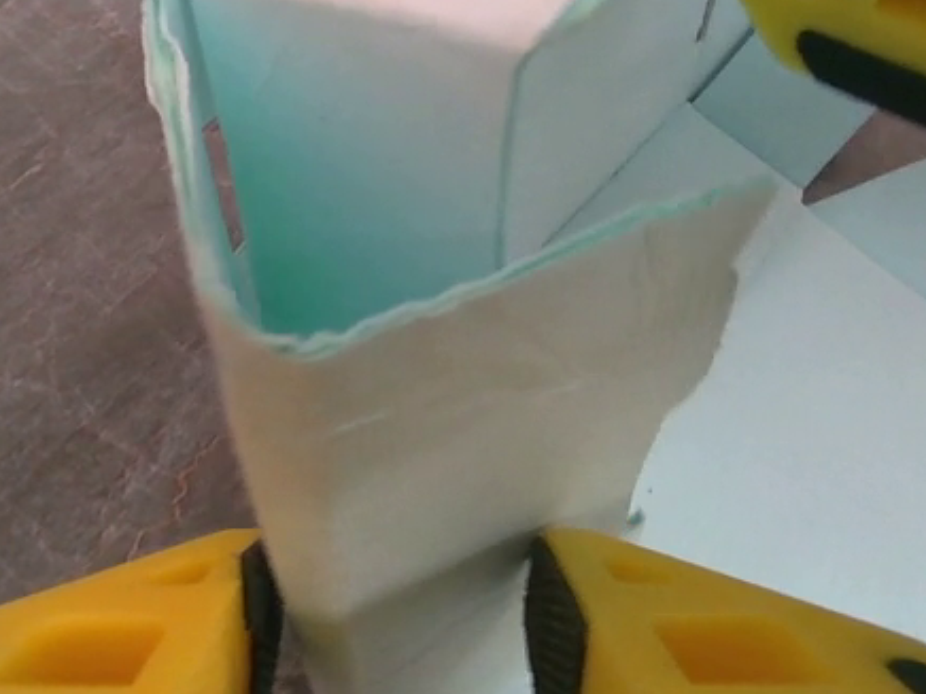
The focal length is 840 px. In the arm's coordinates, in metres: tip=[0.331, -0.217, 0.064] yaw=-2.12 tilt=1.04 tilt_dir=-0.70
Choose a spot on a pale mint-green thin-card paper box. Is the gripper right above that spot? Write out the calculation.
Pale mint-green thin-card paper box: at (432, 49)
Spot straight below the gripper: (405, 567)
Offset right in the picture: about -0.011 m (as if seen from straight overhead; perspective puts the point's pixel right of the landing spot)
Offset up in the picture: about 0.027 m
Picture right, in the arm's axes = (cos(yaw), sin(yaw)) = (cos(-2.12), sin(-2.12)) = (-0.522, -0.853)
Picture up, in the arm's axes = (-sin(yaw), cos(yaw)) = (0.853, -0.522)
Move = offset right * picture right + offset up * picture up = -0.011 * (-0.522, -0.853) + 0.027 * (0.853, -0.522) = (0.029, -0.005) m
New position = tip + move = (0.331, -0.217) + (0.029, -0.005) = (0.360, -0.222) m
Distance to move = sqrt(0.029^2 + (-0.005)^2) = 0.029 m
Lined up (within 0.02 m)? 0.029 >= 0.02, so no
